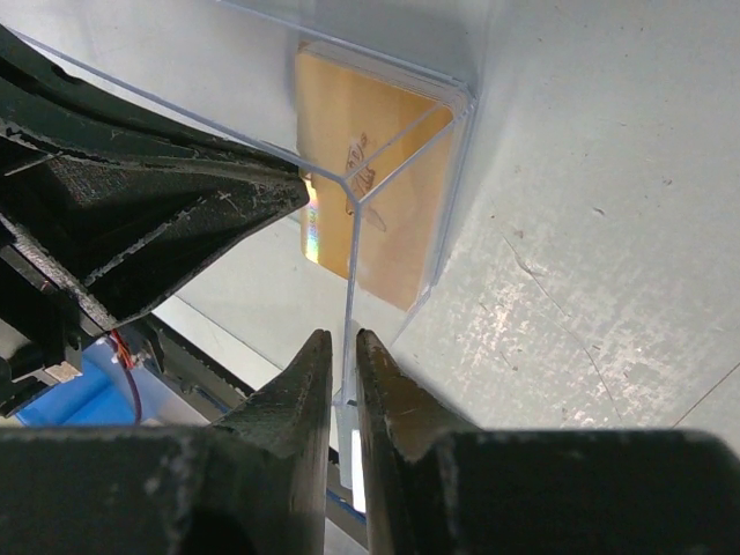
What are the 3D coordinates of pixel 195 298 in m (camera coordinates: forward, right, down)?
(0.350, -0.125, 0.015)

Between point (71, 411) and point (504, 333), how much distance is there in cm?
68.3

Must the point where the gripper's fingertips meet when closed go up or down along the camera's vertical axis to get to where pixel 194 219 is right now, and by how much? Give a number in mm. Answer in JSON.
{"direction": "up", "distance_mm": 37}

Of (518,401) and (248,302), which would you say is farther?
(248,302)

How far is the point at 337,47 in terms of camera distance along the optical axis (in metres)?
0.159

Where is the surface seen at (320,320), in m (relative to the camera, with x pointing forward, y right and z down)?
(0.267, -0.027, 0.023)

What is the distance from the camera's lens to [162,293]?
0.542 feet

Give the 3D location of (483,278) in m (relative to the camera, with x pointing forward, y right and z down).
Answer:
(0.182, 0.041, 0.000)

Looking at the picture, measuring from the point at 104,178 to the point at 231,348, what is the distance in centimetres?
24.6

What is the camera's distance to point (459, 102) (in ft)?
0.475

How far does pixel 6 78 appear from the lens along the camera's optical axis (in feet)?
0.399

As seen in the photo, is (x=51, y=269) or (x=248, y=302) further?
(x=248, y=302)

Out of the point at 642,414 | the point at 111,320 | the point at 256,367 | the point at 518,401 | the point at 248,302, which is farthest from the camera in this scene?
the point at 256,367

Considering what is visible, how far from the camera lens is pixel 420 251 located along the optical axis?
7.33 inches

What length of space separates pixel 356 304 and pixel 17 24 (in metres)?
0.248

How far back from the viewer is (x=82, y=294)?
0.473 ft

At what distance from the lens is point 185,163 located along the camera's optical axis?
5.66 inches

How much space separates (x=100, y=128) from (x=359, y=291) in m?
0.125

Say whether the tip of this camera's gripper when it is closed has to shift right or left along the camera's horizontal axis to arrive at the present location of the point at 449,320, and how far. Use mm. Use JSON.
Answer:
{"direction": "right", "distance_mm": 41}

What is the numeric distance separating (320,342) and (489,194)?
0.075 metres

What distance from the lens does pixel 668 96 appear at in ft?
0.383

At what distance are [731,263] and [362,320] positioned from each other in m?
0.149

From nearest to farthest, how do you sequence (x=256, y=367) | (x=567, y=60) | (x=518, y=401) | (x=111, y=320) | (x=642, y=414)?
(x=567, y=60), (x=111, y=320), (x=642, y=414), (x=518, y=401), (x=256, y=367)

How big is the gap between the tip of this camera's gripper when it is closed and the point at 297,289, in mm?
118

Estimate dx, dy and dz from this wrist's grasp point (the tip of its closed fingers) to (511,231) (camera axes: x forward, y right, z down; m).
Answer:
(0.015, 0.054, -0.033)

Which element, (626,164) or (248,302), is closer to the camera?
(626,164)

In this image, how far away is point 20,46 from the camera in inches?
5.15
